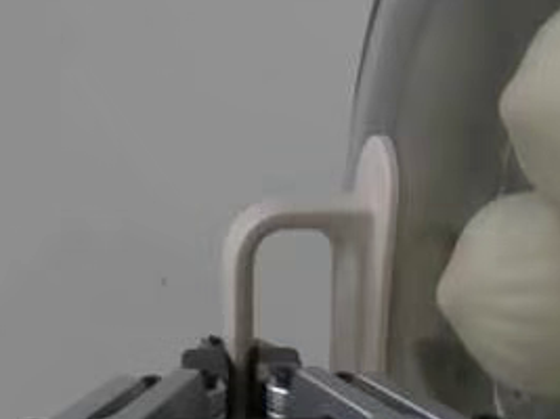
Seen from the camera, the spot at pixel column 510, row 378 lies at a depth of 28.5 centimetres.
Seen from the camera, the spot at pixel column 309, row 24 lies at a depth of 49.6 centimetres.
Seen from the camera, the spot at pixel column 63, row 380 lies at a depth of 50.7 centimetres.
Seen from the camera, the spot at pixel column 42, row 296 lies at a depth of 49.7 centimetres.
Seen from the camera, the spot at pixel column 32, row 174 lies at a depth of 48.4 centimetres.
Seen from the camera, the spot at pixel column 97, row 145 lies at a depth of 48.7 centimetres.
